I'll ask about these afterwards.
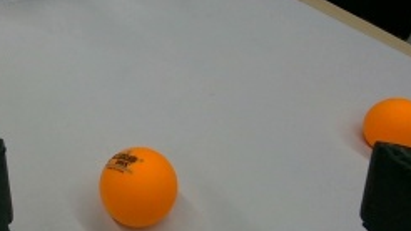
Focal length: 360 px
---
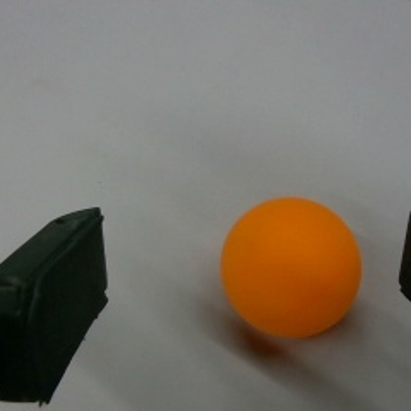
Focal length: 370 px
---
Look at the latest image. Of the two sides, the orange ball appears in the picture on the right.
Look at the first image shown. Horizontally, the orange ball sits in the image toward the left.
